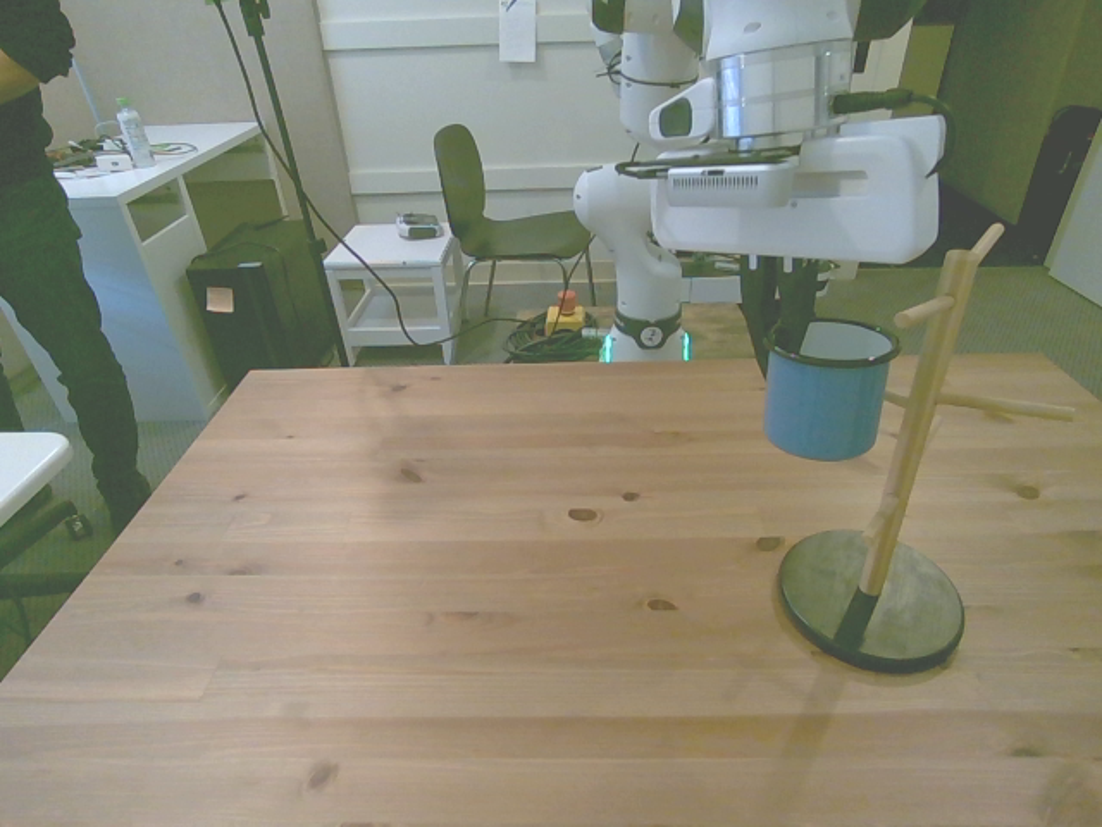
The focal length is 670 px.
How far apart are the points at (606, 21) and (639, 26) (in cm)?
4.1
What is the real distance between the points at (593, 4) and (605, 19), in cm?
2.2
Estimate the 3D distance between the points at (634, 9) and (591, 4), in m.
0.053
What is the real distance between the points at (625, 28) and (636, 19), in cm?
2.1
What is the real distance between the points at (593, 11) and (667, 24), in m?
0.091
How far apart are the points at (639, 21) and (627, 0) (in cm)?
3.1
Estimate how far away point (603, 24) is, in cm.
82.2
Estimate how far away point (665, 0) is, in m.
0.784
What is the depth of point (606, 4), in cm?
79.2
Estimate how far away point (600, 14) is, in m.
0.807
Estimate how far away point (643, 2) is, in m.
0.788
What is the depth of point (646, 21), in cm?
81.0
